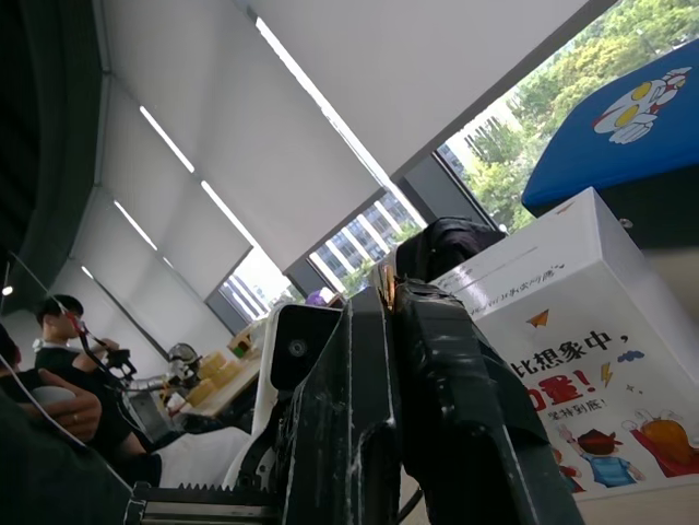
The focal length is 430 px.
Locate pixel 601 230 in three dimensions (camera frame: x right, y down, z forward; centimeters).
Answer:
(14.3, -2.1, 24.0)

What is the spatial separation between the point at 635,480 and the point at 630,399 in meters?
0.06

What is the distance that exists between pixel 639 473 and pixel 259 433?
0.706ft

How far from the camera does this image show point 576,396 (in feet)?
0.79

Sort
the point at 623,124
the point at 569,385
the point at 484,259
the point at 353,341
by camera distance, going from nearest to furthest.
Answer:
the point at 353,341 → the point at 569,385 → the point at 484,259 → the point at 623,124

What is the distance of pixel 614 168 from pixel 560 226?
154 millimetres

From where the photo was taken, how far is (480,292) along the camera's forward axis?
28.1 centimetres

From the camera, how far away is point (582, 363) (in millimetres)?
232

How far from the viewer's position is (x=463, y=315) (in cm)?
7.5

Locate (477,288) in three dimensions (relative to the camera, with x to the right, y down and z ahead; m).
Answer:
(0.090, 0.014, 0.290)

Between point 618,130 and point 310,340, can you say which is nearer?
point 310,340

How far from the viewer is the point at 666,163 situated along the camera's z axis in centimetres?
33.5

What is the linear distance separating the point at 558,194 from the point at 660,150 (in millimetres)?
109

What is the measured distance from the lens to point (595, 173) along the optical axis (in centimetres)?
39.5

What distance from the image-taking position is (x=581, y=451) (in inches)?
10.01

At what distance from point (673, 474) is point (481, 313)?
0.13 meters

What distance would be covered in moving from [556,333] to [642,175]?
213 mm

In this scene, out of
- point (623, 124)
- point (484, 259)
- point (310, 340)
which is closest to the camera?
point (310, 340)

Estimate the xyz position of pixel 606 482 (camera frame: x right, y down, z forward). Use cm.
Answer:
(15.6, 12.7, 25.6)

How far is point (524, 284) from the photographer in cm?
24.4

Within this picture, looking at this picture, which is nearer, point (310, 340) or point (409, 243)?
point (310, 340)

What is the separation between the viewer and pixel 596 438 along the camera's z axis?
0.25m

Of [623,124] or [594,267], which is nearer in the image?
[594,267]
